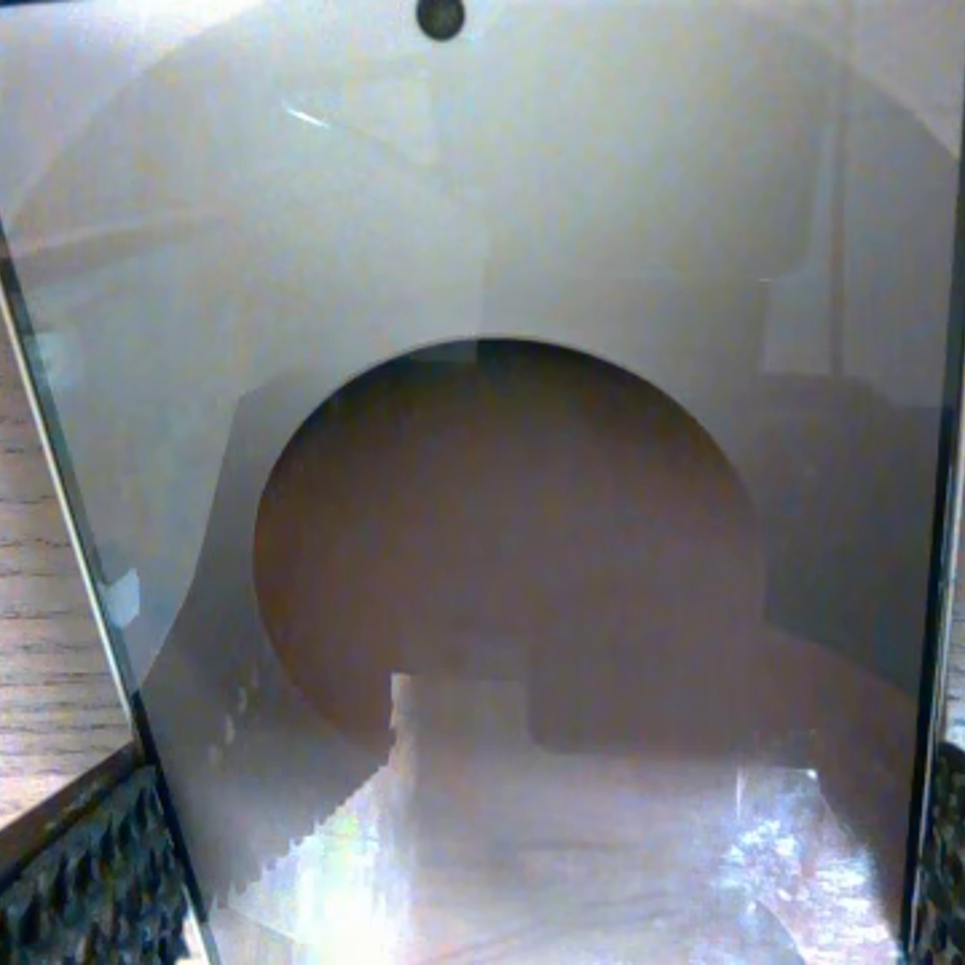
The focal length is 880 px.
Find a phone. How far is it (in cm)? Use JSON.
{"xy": [486, 277], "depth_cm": 7.4}
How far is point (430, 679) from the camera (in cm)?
8.6
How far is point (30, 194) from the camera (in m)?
0.072
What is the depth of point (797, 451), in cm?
7.9
